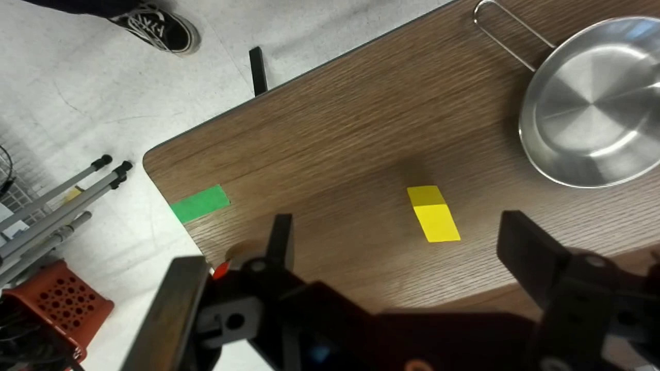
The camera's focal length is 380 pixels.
Q: Suppose the planner mirrors the frame horizontally. Which side, right or left, holds the green tape strip?
A: Right.
Q: The gripper is over the yellow block @ (429, 205) and must go to the green tape strip. Which way across the image should it move, right or left?
A: Left.
Q: If you kept only the pixel columns with index above width / 2, would the part of the silver pan @ (590, 112) still be visible?
A: Yes.
Q: Suppose the image is mirrored across its horizontal midline. Is the silver pan @ (590, 112) then left or right of centre?
A: Right.
